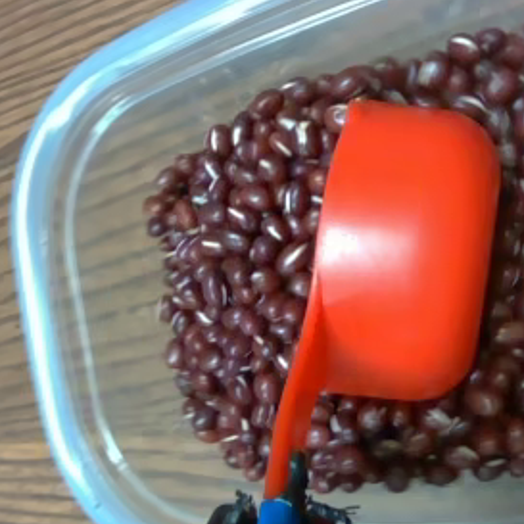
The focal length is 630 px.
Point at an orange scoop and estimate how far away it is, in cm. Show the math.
Position in the image: (413, 187)
Opposite edges: (310, 294), (477, 330)
Size in pixels = sqrt((477 - 310)^2 + (330 - 294)^2) = 171 px
True size: about 3.1 cm
Distance = focal length * true size / size in pixels = 630 * 3.1 / 171 = 11.4 cm
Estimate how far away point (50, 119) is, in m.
0.133
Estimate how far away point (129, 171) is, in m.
0.215
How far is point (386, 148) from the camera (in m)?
0.109
